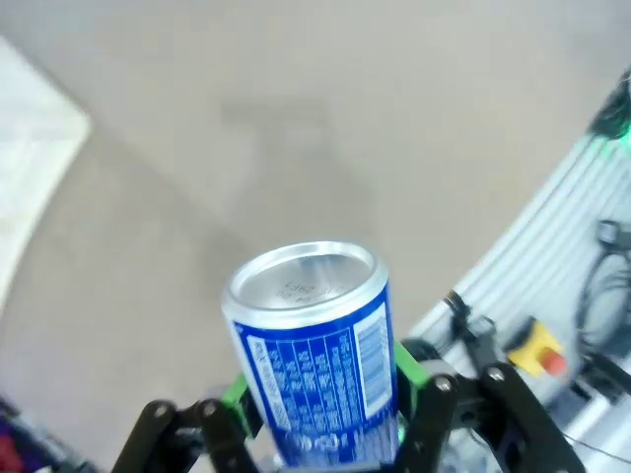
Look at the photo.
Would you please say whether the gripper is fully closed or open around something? The gripper is partly open, with its fingers closed around an object.
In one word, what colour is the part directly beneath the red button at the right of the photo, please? Yellow
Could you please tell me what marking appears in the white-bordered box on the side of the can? A barcode
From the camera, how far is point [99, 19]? 22.4 cm
